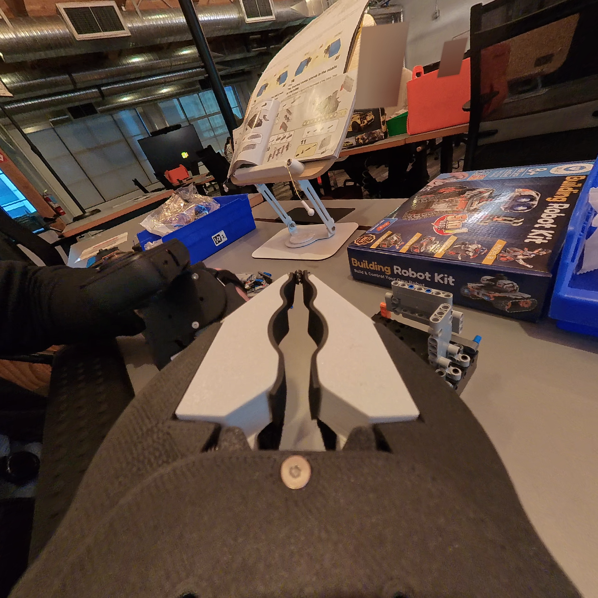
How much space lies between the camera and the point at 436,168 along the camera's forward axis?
2.827m

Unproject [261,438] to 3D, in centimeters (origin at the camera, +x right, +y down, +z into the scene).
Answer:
(-3.6, 13.1, 23.6)

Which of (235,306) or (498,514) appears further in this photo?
(235,306)

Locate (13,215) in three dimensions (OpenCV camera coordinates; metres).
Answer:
(-5.296, -1.559, 4.660)

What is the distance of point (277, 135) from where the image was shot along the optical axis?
45.5 cm

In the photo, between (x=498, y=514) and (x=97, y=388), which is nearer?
(x=498, y=514)

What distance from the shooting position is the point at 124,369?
0.381 m

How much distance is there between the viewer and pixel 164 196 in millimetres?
1871

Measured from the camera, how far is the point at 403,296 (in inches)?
9.69

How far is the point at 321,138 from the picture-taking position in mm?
377

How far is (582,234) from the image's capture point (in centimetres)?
21.8

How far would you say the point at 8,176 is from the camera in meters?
3.527

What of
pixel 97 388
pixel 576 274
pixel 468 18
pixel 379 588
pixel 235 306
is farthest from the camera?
pixel 468 18

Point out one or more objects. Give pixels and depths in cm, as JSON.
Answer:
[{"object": "dark kit box", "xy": [469, 239], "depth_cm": 29.2}, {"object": "white stand", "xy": [305, 238], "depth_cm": 56.9}]

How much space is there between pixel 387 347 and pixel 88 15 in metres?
5.485

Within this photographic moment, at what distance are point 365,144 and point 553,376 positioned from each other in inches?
81.15

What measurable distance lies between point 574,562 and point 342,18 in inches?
25.27

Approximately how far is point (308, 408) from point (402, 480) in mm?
213
